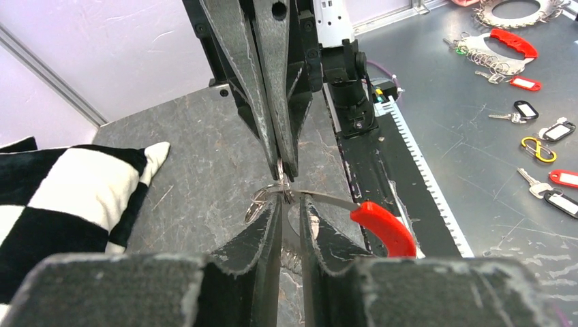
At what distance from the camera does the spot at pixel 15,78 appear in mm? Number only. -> 744
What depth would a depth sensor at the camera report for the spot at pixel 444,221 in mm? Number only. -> 417
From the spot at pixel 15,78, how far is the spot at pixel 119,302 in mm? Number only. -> 1021
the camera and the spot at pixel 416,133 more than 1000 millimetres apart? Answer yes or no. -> no
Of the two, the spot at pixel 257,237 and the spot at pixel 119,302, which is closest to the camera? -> spot at pixel 119,302
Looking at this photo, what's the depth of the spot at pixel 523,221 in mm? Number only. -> 386
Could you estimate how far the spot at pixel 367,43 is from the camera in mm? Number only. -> 745
